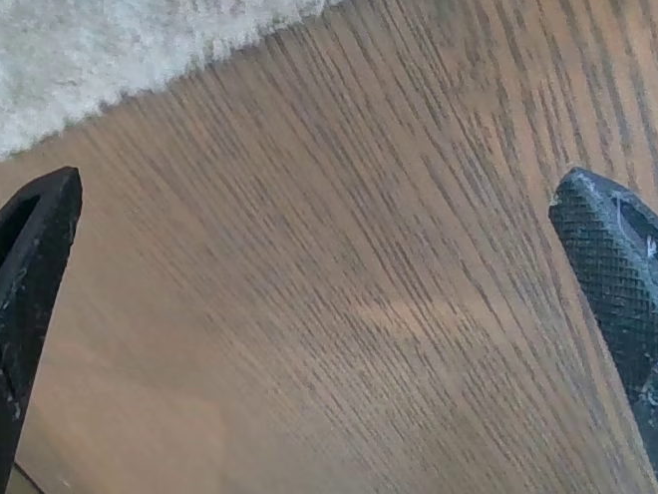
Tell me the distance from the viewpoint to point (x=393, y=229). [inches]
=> 9 in.
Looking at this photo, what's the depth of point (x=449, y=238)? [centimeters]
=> 21 cm.
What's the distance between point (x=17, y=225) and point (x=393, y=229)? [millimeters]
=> 141 mm.
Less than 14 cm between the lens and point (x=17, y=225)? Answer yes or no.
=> Yes.
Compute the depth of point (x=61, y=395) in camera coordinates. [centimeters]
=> 48 cm.
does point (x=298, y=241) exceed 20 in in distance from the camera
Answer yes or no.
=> No.
